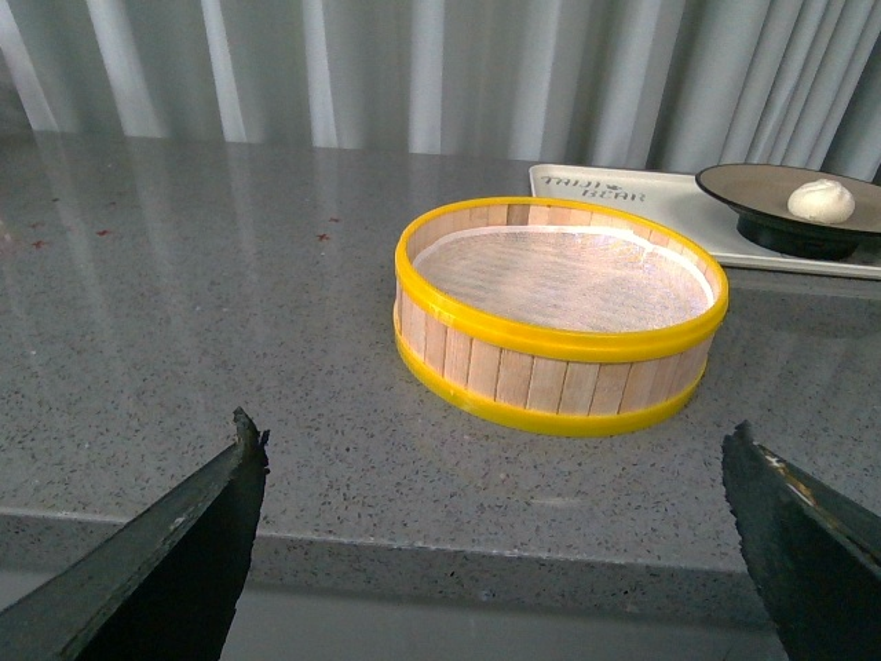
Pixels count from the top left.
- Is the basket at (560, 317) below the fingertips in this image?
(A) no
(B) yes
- (A)
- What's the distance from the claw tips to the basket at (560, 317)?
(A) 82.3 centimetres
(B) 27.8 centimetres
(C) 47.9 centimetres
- (B)
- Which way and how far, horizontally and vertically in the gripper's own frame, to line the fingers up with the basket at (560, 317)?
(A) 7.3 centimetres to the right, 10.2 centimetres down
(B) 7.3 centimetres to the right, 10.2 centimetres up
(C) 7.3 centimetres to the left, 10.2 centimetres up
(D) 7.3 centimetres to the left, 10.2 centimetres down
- (A)
